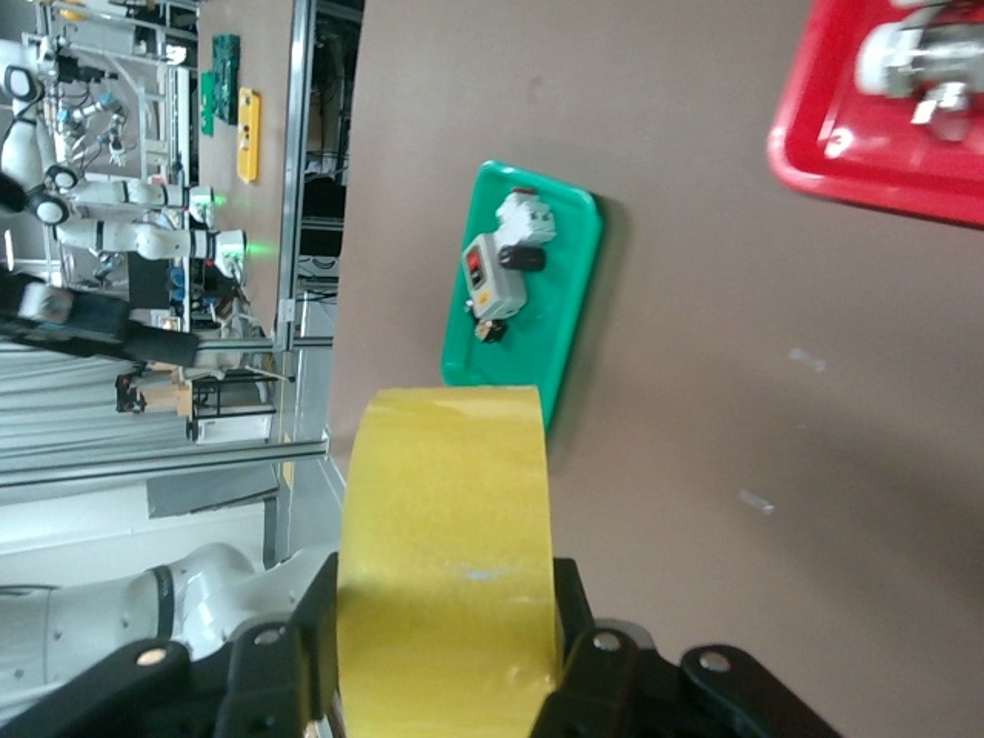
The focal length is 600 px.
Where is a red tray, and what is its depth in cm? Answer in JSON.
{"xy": [841, 145], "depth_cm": 41.9}
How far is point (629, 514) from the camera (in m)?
0.63
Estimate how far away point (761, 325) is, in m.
0.49
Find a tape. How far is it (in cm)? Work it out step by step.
Position in the image: (446, 557)
Opposite edges: (340, 562), (551, 562)
Size in pixels = 551 - 340 = 211 px
True size ≈ 4.7 cm
Distance = focal length * true size / size in pixels = 600 * 4.7 / 211 = 13.4 cm
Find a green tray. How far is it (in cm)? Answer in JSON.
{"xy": [531, 354], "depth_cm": 75.3}
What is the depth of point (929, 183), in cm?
36.9
